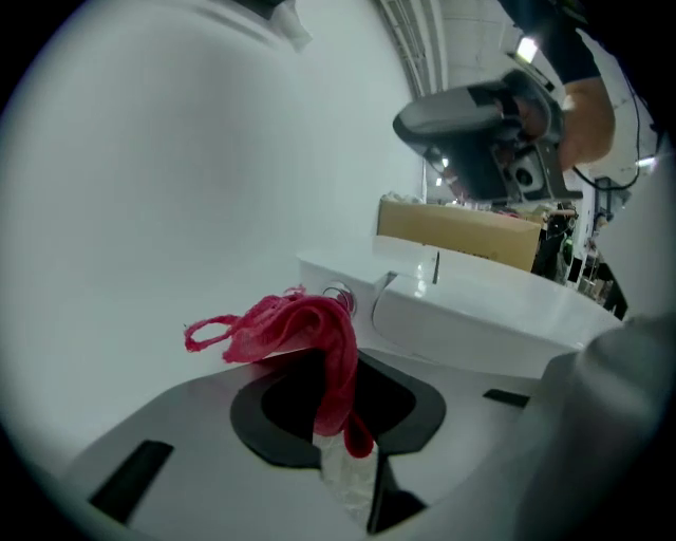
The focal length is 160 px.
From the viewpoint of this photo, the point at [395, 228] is 76.5 centimeters away.
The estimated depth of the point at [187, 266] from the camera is 16.6 centimeters.
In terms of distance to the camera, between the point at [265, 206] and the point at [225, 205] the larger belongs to the point at [265, 206].
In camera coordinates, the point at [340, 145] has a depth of 39.0 centimeters.
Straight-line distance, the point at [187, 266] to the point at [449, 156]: 31.2 centimeters.
